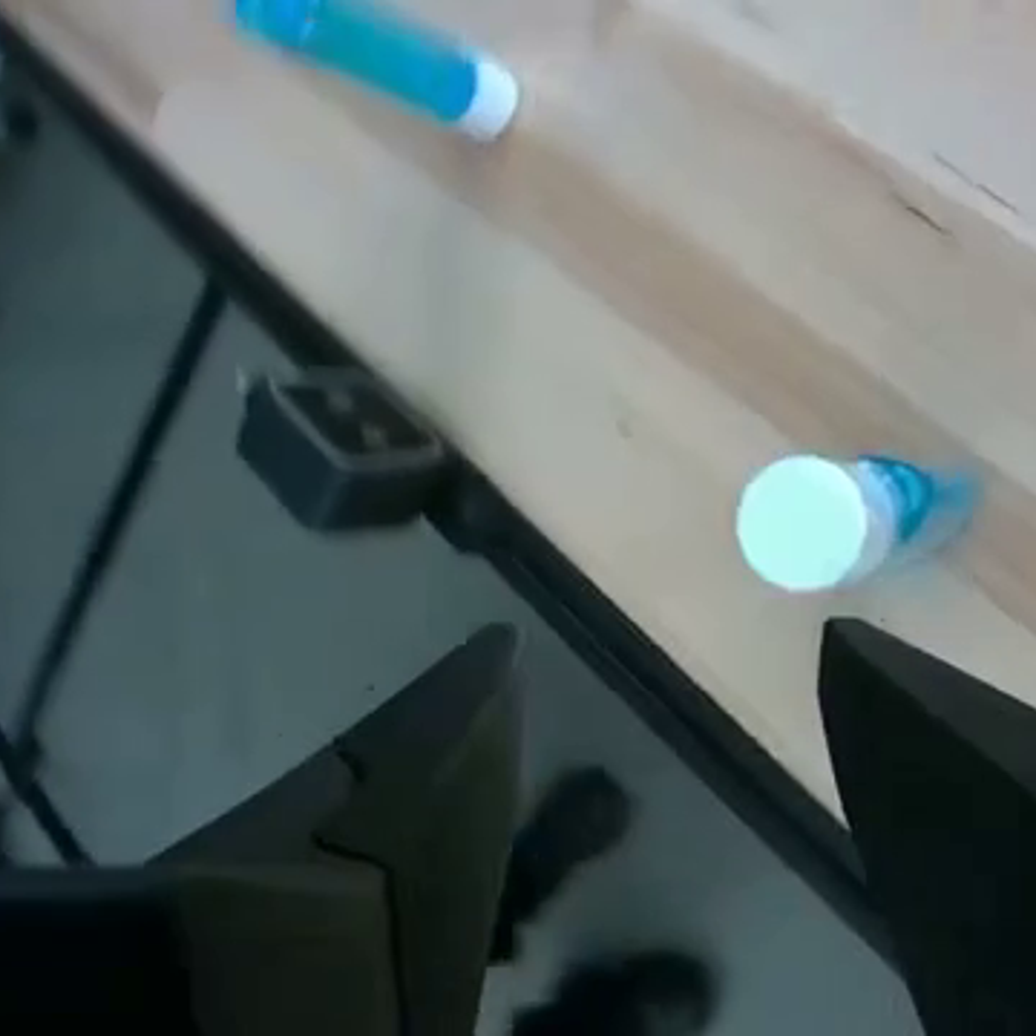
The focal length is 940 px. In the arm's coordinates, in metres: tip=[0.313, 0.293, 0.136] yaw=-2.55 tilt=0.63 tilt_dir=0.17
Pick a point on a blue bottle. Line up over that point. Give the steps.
Blue bottle: at (827, 519)
Where the gripper would land: (842, 591)
Offset right in the picture ≈ -0.002 m
Offset up in the picture ≈ 0.011 m
Picture right, in the arm's axes = (cos(yaw), sin(yaw)) = (cos(-2.55), sin(-2.55)) = (-0.830, -0.558)
Picture up, in the arm's axes = (-sin(yaw), cos(yaw)) = (0.558, -0.830)
Move = offset right × picture right + offset up × picture up = -0.002 × (-0.830, -0.558) + 0.011 × (0.558, -0.830) = (0.008, -0.008) m
Target = tip + move = (0.313, 0.293) + (0.008, -0.008) = (0.321, 0.285) m
Distance to move = √(0.008² + (-0.008)²) = 0.011 m
Lined up before the move (within 0.02 m)? 0.011 < 0.02, so yes
